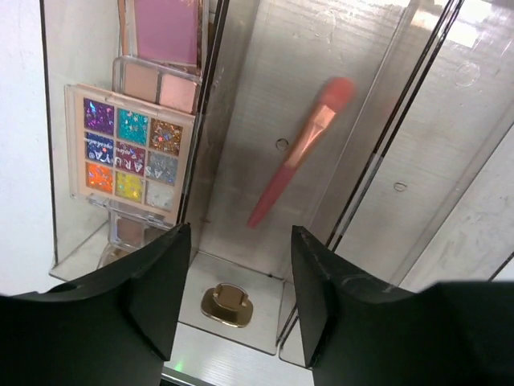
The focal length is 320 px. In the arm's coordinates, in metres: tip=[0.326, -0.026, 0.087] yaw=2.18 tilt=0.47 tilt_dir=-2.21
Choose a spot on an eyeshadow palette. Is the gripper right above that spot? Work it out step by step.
Eyeshadow palette: pixel (129, 144)
Spot straight below the gripper: (261, 175)
Offset right in the image ≈ -0.067 m
Offset up in the image ≈ 0.031 m
Image right, in the arm's axes = (cos(yaw), sin(yaw)) = (cos(2.18), sin(2.18)) = (-0.572, 0.820)
Image up, in the arm's axes = (-sin(yaw), cos(yaw)) = (-0.820, -0.572)
Move = offset right × image right + offset up × image up = -0.067 × (-0.572, 0.820) + 0.031 × (-0.820, -0.572) = (0.013, -0.073) m
Target = tip + move = (0.326, -0.026) + (0.013, -0.073) = (0.339, -0.099) m
Length of the move = √(0.013² + (-0.073)²) = 0.074 m
Lined up (within 0.02 m)? 0.074 ≥ 0.02, so no
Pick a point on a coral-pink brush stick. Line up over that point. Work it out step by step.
Coral-pink brush stick: pixel (338, 92)
Spot straight below the gripper: (261, 175)
Offset right in the image ≈ 0.045 m
Offset up in the image ≈ 0.056 m
Image right, in the arm's axes = (cos(yaw), sin(yaw)) = (cos(2.18), sin(2.18)) = (-0.572, 0.820)
Image up, in the arm's axes = (-sin(yaw), cos(yaw)) = (-0.820, -0.572)
Move = offset right × image right + offset up × image up = 0.045 × (-0.572, 0.820) + 0.056 × (-0.820, -0.572) = (-0.072, 0.005) m
Target = tip + move = (0.326, -0.026) + (-0.072, 0.005) = (0.254, -0.021) m
Length of the move = √((-0.072)² + 0.005²) = 0.072 m
Already lined up (within 0.02 m)? 0.072 ≥ 0.02, so no
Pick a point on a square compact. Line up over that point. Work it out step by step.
Square compact: pixel (147, 80)
Spot straight below the gripper: (261, 175)
Offset right in the image ≈ -0.057 m
Offset up in the image ≈ 0.064 m
Image right, in the arm's axes = (cos(yaw), sin(yaw)) = (cos(2.18), sin(2.18)) = (-0.572, 0.820)
Image up, in the arm's axes = (-sin(yaw), cos(yaw)) = (-0.820, -0.572)
Move = offset right × image right + offset up × image up = -0.057 × (-0.572, 0.820) + 0.064 × (-0.820, -0.572) = (-0.020, -0.083) m
Target = tip + move = (0.326, -0.026) + (-0.020, -0.083) = (0.306, -0.109) m
Length of the move = √((-0.020)² + (-0.083)²) = 0.085 m
Already lined up (within 0.02 m)? 0.085 ≥ 0.02, so no
